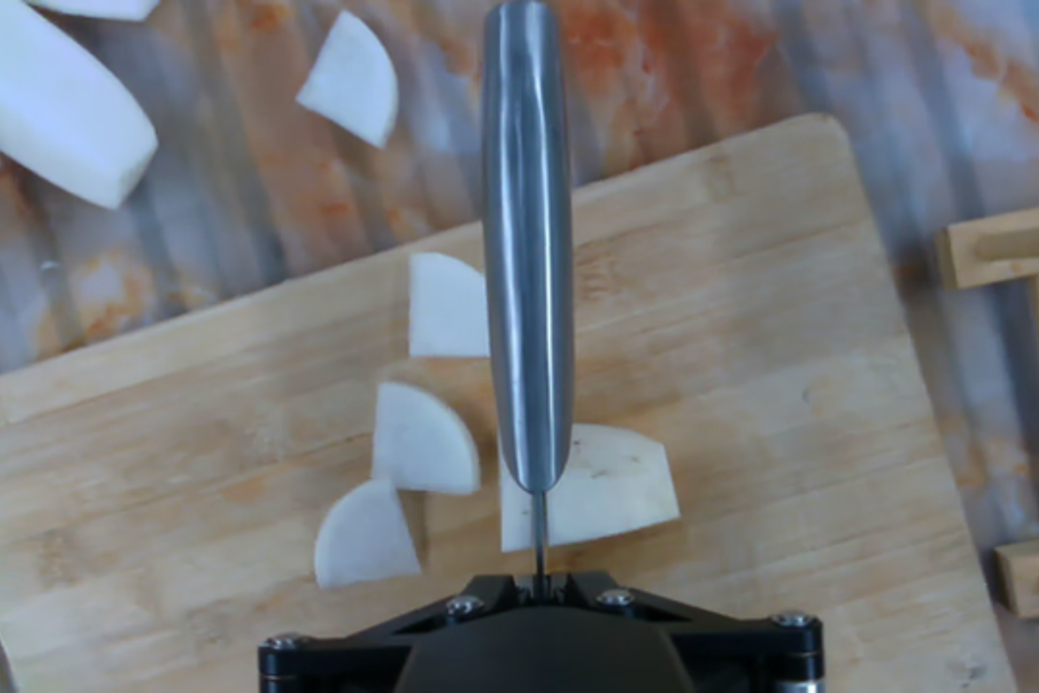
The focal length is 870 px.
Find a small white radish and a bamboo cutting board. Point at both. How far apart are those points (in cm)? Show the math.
Small white radish: at (351, 93), depth: about 30.8 cm
Bamboo cutting board: at (149, 461), depth: about 30.3 cm
Difference across the image: about 14.6 cm
Depth difference = 30.8 - 30.3 = 0.5 cm
Distance = sqrt(difference across the image^2 + depth difference^2) = sqrt(14.6^2 + 0.5^2) = 14.6 cm
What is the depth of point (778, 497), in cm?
29.2
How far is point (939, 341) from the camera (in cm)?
30.4
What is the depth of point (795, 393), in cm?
29.0
